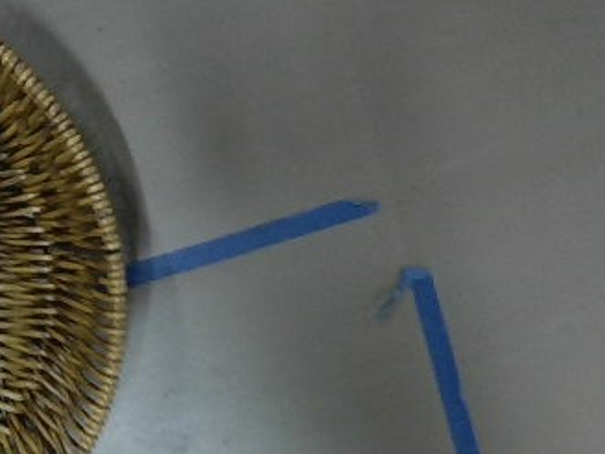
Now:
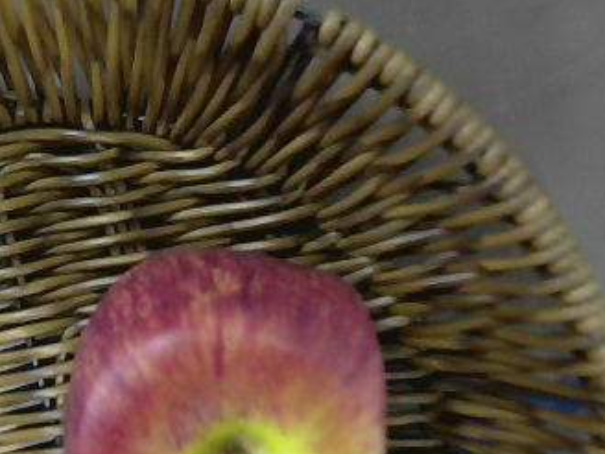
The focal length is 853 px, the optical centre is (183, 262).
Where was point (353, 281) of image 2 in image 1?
[11, 182]
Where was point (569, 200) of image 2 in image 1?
[146, 156]
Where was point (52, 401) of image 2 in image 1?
out of view
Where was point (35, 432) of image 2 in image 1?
out of view
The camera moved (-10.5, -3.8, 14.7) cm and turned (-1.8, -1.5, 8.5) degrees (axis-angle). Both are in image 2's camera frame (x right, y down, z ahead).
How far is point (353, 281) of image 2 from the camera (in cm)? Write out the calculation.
Match in image 1: (11, 182)
Lens distortion: small
With the camera's turn undone = (11, 182) rotated by (1.8, 1.5, -8.5) degrees = (22, 180)
Shift in x = 22 − 353 = -331 px
Pixels from centre = 22 − 183 = -161 px
Depth = (focal length × move right − pixels from centre × move ahead) ÷ shift = (853 × (-10.5) − (-161) × 14.7) ÷ (-331) = (-8956.5 − (-2366.7)) ÷ (-331) = -6589.8 ÷ (-331) = 19.9 cm
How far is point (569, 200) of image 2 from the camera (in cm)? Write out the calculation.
Match in image 1: (146, 156)
Lens distortion: small
With the camera's turn undone = (146, 156) rotated by (1.8, 1.5, -8.5) degrees = (151, 134)
Shift in x = 151 − 569 = -418 px
Pixels from centre = 151 − 183 = -32 px
Depth = (focal length × move right − pixels from centre × move ahead) ÷ shift = (853 × (-10.5) − (-32) × 14.7) ÷ (-418) = (-8956.5 − (-470.4)) ÷ (-418) = -8486.1 ÷ (-418) = 20.3 cm
